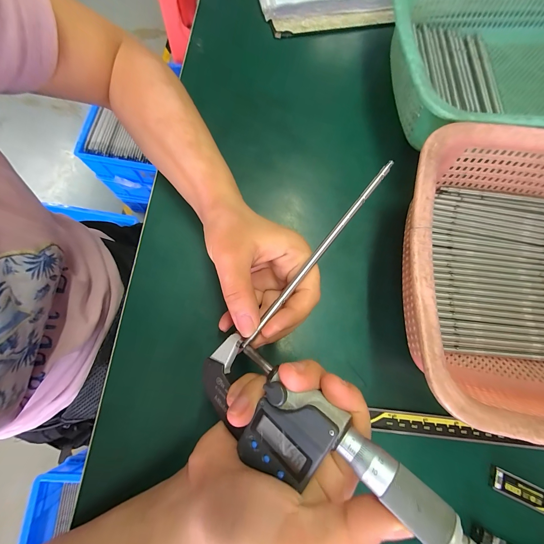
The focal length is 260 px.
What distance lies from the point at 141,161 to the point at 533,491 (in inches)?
36.64

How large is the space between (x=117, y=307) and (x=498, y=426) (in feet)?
1.219

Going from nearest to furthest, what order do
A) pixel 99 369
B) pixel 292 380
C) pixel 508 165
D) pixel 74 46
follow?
pixel 292 380, pixel 74 46, pixel 508 165, pixel 99 369

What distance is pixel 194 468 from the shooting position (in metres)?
0.146

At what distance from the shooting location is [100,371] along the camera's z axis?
0.297 meters

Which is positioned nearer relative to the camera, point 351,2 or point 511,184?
point 511,184

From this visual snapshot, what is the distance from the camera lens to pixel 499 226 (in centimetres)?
24.0

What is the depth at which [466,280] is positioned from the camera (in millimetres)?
232

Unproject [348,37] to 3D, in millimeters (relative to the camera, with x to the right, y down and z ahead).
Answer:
(97, -298, 327)

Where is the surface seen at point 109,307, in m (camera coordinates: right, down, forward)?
(-0.198, 0.043, 0.314)

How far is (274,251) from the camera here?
0.585ft

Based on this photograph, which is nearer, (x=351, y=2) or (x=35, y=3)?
(x=35, y=3)

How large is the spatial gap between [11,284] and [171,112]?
18.1 cm

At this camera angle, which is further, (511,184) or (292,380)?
(511,184)

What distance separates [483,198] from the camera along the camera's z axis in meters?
0.247

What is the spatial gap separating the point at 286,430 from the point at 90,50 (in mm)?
313

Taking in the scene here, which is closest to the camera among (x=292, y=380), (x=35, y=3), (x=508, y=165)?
(x=292, y=380)

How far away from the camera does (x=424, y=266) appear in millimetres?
170

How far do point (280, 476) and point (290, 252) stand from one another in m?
0.126

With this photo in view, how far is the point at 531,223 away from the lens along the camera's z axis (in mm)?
240

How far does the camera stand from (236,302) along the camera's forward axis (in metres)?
0.162

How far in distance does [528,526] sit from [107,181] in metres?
1.099

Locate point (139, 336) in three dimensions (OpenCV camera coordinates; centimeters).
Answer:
(-11.9, 5.9, 23.1)
